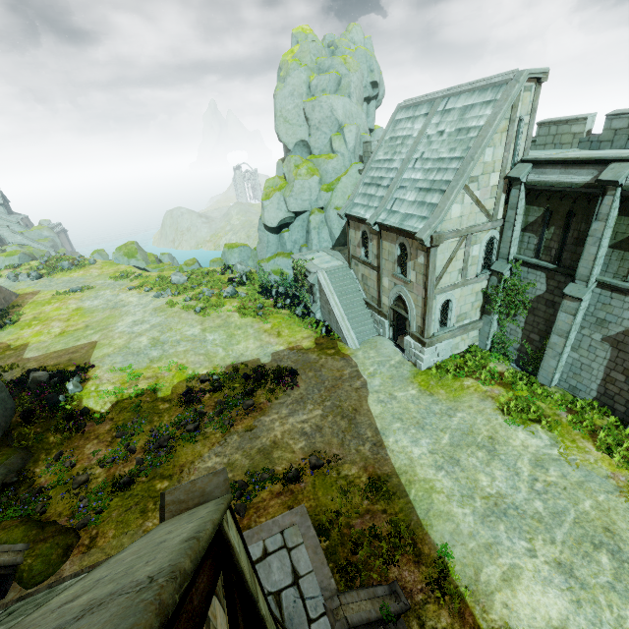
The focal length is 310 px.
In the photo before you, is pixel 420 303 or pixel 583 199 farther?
pixel 420 303

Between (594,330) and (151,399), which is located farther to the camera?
(151,399)

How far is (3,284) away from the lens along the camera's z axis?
120 feet

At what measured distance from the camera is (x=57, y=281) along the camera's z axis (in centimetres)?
3628

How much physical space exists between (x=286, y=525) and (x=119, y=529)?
21.9ft

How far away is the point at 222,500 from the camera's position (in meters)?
3.34

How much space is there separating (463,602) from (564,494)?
522 centimetres

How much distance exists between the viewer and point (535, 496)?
36.1 feet

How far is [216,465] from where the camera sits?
13.7 m

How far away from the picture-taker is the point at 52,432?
15.8 m

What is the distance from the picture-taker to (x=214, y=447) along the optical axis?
47.7ft

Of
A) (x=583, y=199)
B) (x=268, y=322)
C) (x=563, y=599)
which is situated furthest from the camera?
(x=268, y=322)

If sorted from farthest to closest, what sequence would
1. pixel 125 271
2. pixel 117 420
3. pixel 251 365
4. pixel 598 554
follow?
pixel 125 271
pixel 251 365
pixel 117 420
pixel 598 554

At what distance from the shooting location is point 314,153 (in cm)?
2773

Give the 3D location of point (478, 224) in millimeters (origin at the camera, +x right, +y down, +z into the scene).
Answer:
(7955, -4372, 15289)

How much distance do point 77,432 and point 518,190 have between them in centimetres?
2459

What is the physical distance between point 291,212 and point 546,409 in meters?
22.7

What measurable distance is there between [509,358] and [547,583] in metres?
10.9

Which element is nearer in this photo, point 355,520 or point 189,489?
point 189,489

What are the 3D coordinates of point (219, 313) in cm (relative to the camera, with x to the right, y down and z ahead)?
(-747, -12, 2478)

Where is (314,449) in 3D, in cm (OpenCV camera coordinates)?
(-2, 602, 1401)

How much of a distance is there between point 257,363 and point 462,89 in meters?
18.4

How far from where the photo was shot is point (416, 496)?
456 inches
